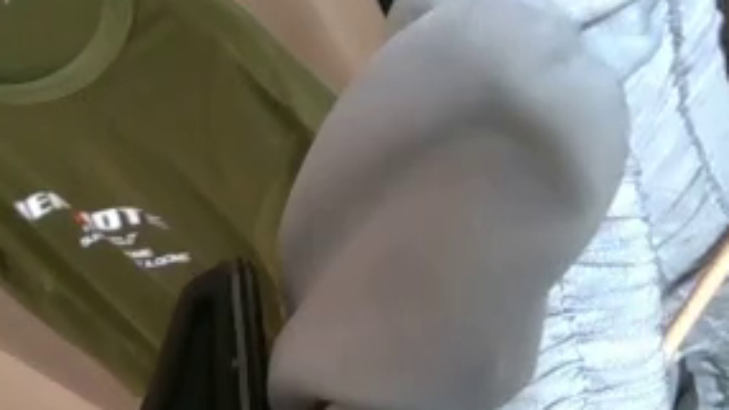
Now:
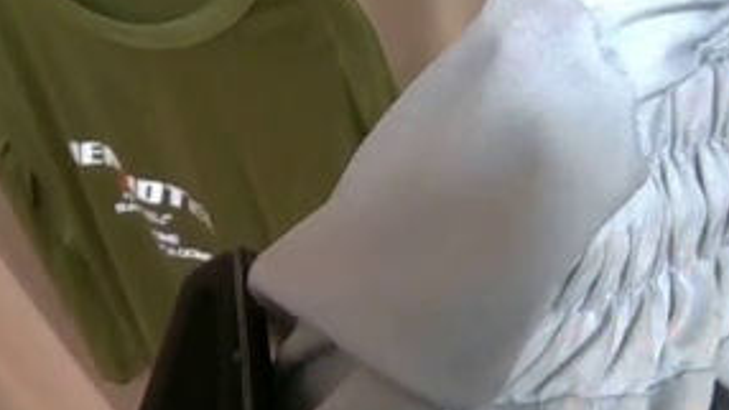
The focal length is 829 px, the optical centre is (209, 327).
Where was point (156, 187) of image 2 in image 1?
[111, 213]
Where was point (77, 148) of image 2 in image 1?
[23, 206]
